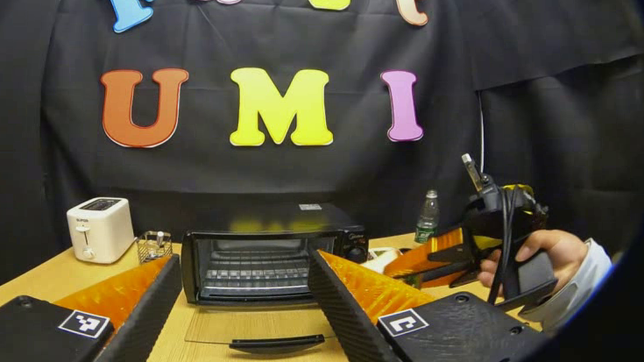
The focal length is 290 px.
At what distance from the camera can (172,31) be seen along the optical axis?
2.280ft

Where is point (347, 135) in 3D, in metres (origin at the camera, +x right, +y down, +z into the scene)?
(0.084, -0.161, 0.881)

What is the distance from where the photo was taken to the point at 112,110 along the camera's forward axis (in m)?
0.66

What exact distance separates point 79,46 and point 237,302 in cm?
100.3

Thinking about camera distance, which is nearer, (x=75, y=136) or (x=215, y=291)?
(x=215, y=291)

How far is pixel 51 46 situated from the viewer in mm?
494

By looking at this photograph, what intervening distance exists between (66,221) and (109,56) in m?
0.69

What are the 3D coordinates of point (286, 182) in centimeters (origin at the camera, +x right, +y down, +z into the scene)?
(-10.4, 0.6, 83.8)

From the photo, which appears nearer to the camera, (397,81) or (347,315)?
(347,315)

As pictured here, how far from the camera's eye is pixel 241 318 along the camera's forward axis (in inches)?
16.95

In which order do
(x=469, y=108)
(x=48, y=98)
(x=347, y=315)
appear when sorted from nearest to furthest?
(x=347, y=315) < (x=48, y=98) < (x=469, y=108)

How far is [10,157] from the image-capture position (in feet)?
1.40

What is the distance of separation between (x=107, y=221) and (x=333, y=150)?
67.2 centimetres

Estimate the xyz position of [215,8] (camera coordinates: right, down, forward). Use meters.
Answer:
(-0.330, -0.659, 0.722)

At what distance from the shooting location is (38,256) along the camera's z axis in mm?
538

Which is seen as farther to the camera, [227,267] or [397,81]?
[397,81]

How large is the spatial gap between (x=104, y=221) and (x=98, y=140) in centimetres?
38.2

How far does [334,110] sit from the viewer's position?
0.87 m

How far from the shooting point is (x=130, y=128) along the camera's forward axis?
689mm

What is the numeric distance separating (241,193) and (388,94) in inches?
24.12

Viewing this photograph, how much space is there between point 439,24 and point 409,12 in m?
0.14

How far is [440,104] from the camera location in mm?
958

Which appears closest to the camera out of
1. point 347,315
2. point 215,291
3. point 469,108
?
point 347,315
